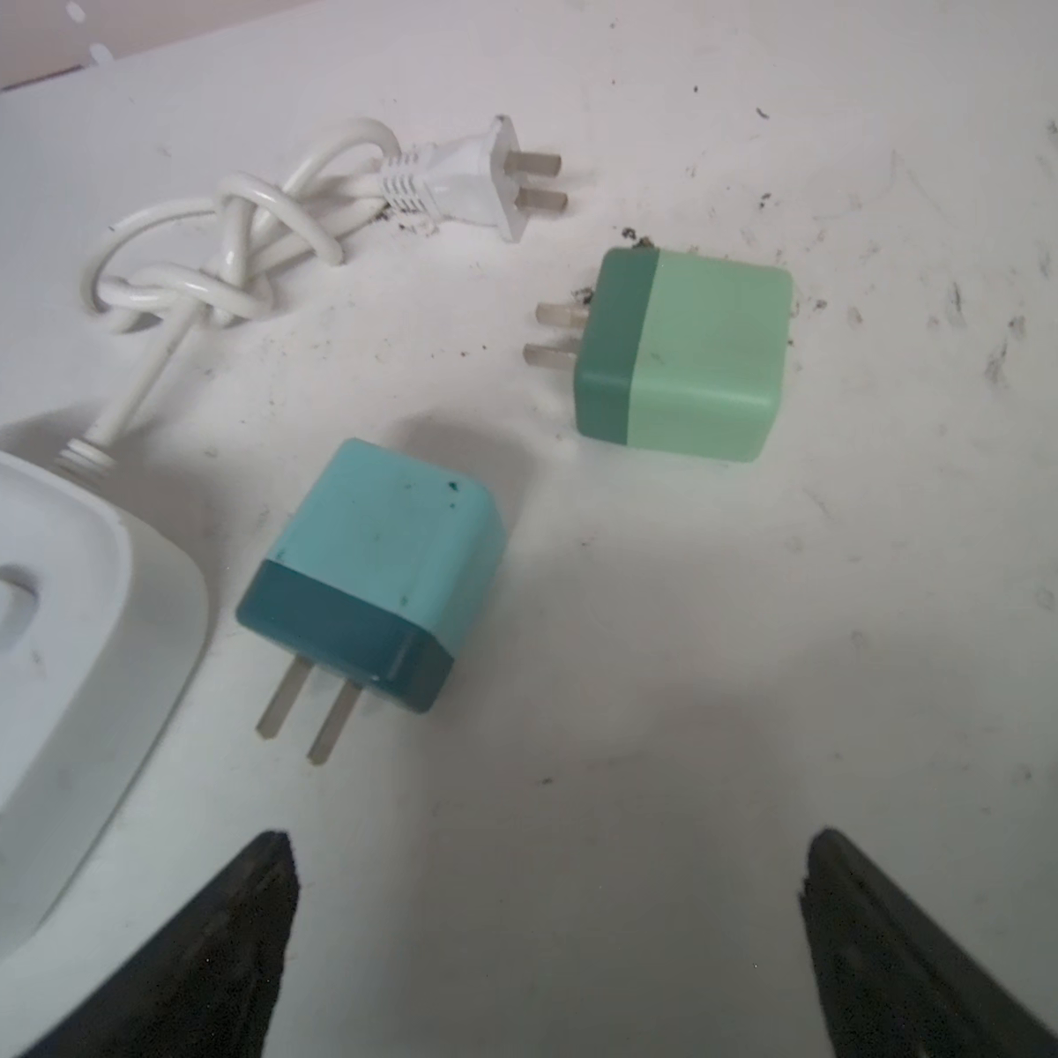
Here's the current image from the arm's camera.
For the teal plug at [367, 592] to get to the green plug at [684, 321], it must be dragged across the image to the right.
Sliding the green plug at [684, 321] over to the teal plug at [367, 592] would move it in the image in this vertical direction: down.
